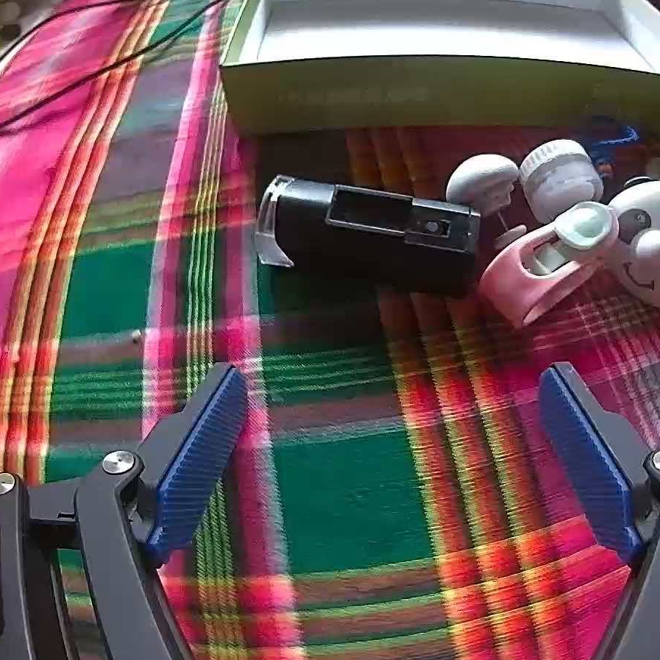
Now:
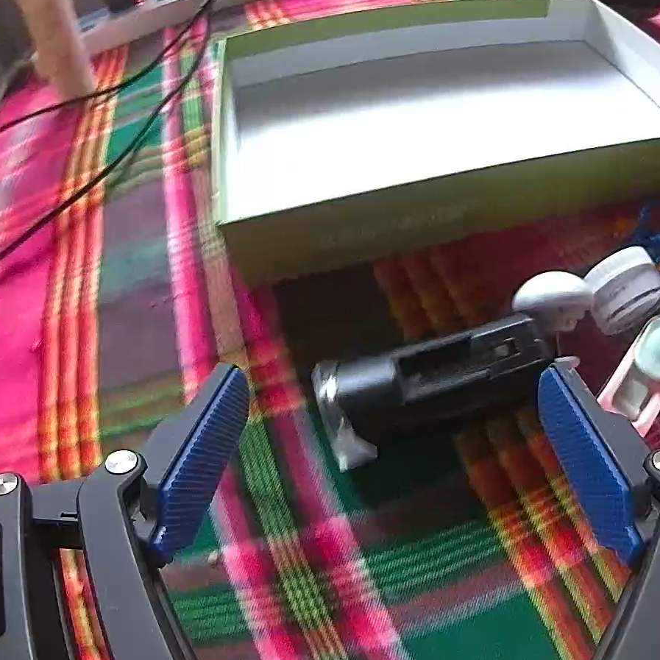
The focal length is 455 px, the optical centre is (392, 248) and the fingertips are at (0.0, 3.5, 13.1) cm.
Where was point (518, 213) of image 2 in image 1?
[488, 113]
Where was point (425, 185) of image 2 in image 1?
[403, 61]
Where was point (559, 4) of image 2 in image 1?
out of view
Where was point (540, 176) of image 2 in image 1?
[511, 79]
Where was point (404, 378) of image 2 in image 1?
[337, 207]
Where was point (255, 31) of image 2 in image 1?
out of view
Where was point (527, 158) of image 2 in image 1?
[500, 57]
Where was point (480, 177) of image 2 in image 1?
[453, 64]
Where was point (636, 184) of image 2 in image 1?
[605, 114]
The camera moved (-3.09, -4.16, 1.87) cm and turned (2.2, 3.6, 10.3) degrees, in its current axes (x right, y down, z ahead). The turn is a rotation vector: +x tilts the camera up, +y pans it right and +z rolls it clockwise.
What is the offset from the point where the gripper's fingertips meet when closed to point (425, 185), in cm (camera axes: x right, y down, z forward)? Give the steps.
Same point in image 1: (403, 61)
Lens distortion: too large to triangulate
Depth by eye ≈ 14.2 cm
Right of the camera = (x - centre x) · depth / focal length = (425 - 392) · 14.2 / 455 = 1.0 cm
Down from the camera = (y - centre y) · depth / focal length = (185 - 248) · 14.2 / 455 = -2.0 cm
Offset = (right, down, depth) - fingertips = (1.0, -2.0, 14.2) - (0.0, 3.5, 13.1) = (1.0, -5.5, 1.1) cm
If I closed now, would that point be between the fingertips? no
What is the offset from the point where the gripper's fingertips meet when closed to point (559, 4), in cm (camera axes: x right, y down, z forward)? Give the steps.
Same point in image 1: out of view, so can't triangulate
Depth by eye ≈ 25.1 cm
Right of the camera ≈ 10.9 cm
Down from the camera ≈ -16.0 cm
Offset = (right, down, depth) - fingertips = (10.9, -16.0, 25.1) - (0.0, 3.5, 13.1) = (10.9, -19.5, 12.0) cm
If I closed now, would that point be between the fingertips? no
